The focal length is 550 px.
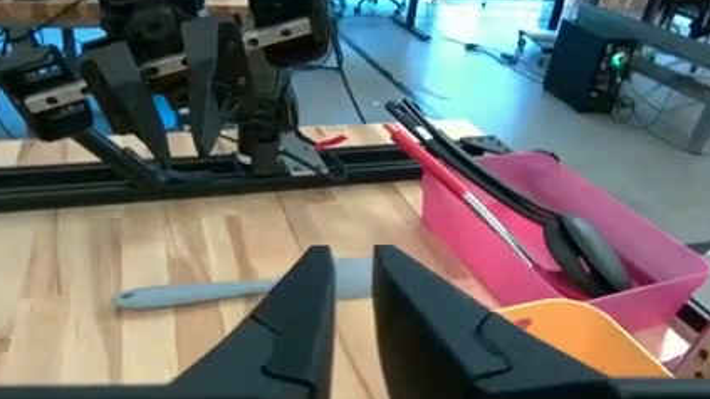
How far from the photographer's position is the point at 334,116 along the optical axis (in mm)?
2904

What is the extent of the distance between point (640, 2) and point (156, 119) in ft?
13.14

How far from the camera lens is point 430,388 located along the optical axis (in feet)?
0.24

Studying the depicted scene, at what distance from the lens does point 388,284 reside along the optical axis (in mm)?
91

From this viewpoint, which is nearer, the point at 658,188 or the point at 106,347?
the point at 106,347

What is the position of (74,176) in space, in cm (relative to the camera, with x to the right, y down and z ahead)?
(-33.9, -2.7, 63.1)

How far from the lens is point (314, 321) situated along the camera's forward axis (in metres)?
0.07

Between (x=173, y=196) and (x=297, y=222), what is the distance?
0.15 m

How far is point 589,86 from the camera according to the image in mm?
3416

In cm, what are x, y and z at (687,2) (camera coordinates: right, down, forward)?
(199.4, -119.3, 341.2)

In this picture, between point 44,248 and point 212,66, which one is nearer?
point 212,66

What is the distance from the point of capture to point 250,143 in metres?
0.67

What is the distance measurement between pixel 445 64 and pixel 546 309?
3763 millimetres

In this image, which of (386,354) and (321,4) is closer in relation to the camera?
(386,354)

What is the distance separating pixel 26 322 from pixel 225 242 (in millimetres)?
208

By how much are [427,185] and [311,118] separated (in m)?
2.26

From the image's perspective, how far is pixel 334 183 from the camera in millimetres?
720

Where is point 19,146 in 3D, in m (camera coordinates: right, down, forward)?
(-0.456, -0.071, 0.698)

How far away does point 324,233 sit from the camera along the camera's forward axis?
2.063ft

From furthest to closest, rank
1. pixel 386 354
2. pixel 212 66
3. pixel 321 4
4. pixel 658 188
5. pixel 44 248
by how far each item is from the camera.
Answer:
pixel 658 188 > pixel 44 248 > pixel 321 4 > pixel 212 66 > pixel 386 354

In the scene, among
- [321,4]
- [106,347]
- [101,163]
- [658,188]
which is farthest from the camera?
[658,188]

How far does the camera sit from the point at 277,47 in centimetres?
32.6

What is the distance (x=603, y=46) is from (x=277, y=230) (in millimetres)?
3237
